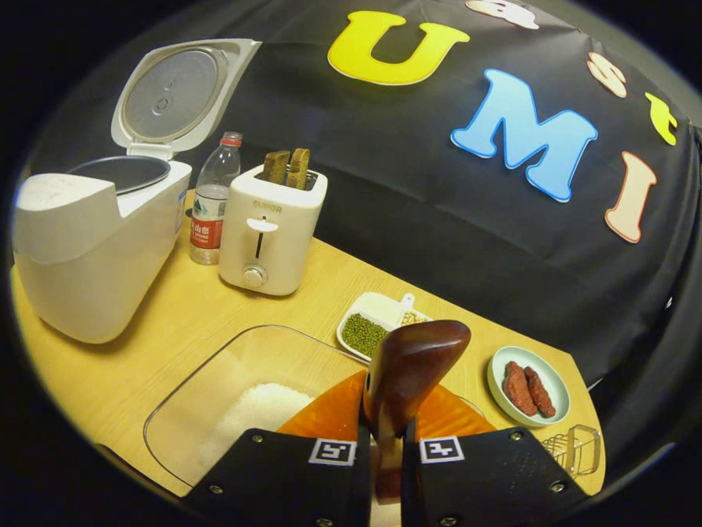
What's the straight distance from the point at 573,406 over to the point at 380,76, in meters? They're about 0.895 m apart.
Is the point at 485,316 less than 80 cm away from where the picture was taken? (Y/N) Y
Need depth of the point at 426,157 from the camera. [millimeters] The point at 426,157 sits about 499 mm away.
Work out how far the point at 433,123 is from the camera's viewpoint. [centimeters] About 46.1 cm from the camera.
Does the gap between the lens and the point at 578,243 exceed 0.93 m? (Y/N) N
